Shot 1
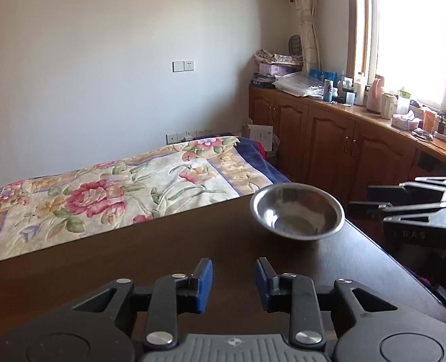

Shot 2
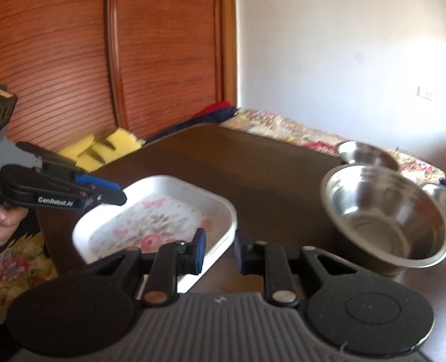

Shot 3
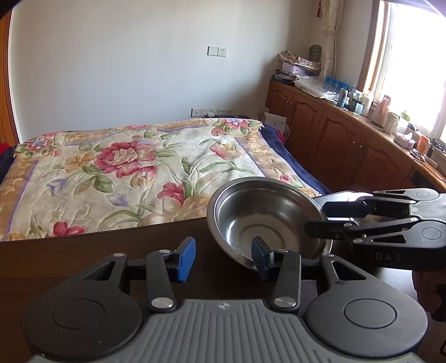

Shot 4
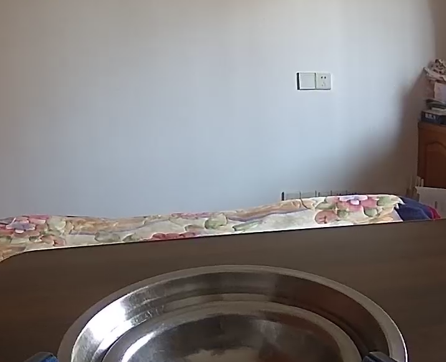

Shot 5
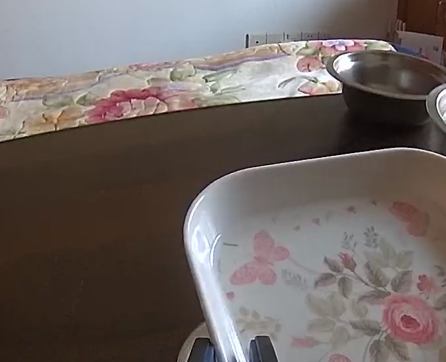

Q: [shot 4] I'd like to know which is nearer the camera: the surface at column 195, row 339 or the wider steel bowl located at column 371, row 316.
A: The wider steel bowl located at column 371, row 316 is closer.
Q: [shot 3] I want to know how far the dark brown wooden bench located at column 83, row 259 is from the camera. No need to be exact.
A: The camera is 17 cm from the dark brown wooden bench located at column 83, row 259.
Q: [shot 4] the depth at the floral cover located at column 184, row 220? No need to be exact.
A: Roughly 154 cm from the viewpoint.
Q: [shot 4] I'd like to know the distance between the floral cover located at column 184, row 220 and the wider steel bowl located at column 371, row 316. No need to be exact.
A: I'd say 133 cm.
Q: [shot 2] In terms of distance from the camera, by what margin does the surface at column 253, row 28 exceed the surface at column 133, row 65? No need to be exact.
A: Approximately 103 cm.
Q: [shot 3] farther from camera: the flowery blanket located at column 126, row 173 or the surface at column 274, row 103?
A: The more distant is the surface at column 274, row 103.
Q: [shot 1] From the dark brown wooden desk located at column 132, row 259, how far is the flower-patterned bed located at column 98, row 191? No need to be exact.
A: Close to 81 cm.
